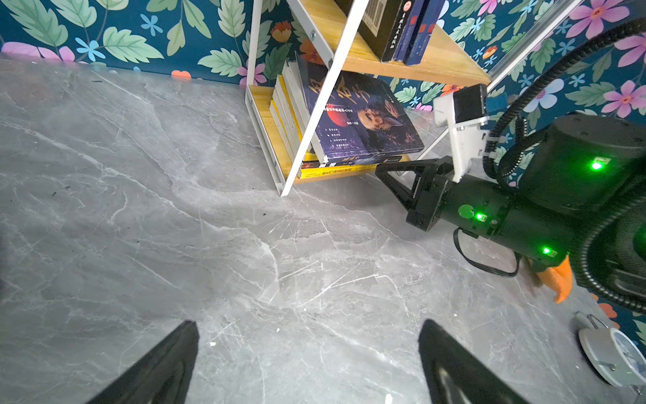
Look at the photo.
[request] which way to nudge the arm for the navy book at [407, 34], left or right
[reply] Right.
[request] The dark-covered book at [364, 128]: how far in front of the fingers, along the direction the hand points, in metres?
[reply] 0.291 m.
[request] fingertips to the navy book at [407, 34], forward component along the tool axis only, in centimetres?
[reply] 18.3 cm.
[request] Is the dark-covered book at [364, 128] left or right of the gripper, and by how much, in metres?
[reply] 0.087 m right.
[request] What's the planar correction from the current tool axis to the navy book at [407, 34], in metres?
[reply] 0.091 m right, 0.125 m up.
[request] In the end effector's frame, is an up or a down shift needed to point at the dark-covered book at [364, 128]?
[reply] Up.
